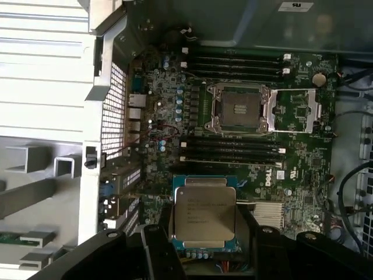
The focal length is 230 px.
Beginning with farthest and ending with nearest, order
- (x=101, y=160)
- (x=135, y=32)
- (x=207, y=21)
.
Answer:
(x=207, y=21) > (x=135, y=32) > (x=101, y=160)

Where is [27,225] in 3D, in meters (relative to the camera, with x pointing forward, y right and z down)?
(0.374, -0.263, 0.137)

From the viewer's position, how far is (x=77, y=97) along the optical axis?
0.37 metres

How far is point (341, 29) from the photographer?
0.27 metres

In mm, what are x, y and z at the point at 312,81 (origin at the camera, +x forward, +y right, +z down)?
(341, 187, -92)

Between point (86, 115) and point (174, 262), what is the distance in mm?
158

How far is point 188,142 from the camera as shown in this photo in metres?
0.34

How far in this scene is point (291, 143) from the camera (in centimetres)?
34.8

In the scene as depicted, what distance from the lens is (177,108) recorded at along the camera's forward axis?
34.5 cm

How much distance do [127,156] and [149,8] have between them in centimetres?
18.6

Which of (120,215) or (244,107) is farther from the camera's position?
(244,107)

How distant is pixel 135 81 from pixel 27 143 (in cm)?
20.9

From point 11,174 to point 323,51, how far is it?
524 millimetres

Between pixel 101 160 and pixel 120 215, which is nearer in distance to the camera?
pixel 101 160

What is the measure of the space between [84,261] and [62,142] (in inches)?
13.33

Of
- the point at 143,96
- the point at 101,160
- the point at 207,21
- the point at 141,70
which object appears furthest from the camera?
the point at 141,70

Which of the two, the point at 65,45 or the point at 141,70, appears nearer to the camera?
the point at 141,70

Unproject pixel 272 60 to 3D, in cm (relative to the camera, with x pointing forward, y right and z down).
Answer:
(34.0, 12.6, -12.2)

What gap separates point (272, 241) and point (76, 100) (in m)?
0.37

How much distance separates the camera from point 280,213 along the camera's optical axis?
34.1 cm

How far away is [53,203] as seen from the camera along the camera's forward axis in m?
0.37

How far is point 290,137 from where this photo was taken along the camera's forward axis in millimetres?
347

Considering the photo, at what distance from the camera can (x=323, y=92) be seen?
1.131 ft
